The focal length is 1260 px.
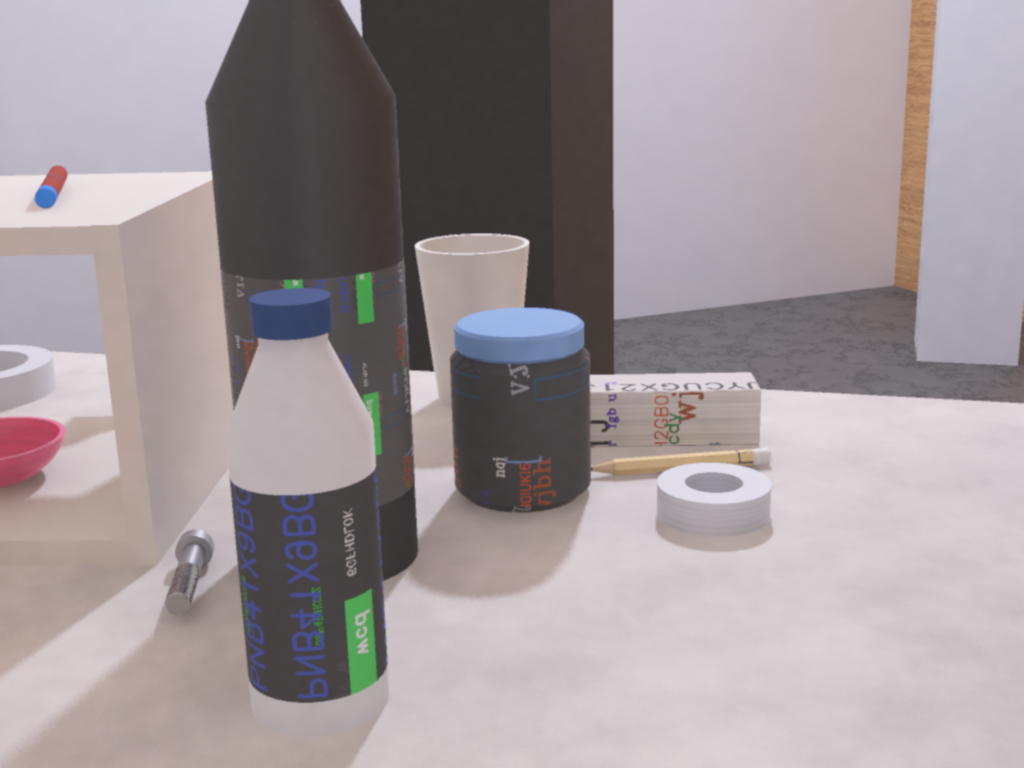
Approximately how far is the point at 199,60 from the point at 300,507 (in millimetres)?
3250

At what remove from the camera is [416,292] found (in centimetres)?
227.1

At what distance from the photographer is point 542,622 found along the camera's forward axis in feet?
1.90

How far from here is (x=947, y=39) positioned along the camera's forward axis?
333.0 centimetres

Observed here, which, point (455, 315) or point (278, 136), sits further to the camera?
point (455, 315)

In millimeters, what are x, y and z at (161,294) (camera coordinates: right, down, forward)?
(-184, -47, 662)

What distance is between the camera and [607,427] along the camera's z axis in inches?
31.62

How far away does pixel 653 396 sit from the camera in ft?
2.61

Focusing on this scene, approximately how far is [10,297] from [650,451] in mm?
3040

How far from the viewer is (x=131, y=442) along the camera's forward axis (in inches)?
24.86

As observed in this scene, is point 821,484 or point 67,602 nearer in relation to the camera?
point 67,602

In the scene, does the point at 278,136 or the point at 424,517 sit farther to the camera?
the point at 424,517

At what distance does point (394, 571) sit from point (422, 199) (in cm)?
164.6

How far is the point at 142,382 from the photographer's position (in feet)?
2.07

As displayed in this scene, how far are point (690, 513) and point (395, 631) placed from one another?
0.591ft

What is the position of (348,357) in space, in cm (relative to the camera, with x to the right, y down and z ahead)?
(-7.6, -1.2, 58.6)

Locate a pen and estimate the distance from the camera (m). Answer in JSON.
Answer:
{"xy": [51, 187], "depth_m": 0.667}

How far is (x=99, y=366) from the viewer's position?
3.371ft
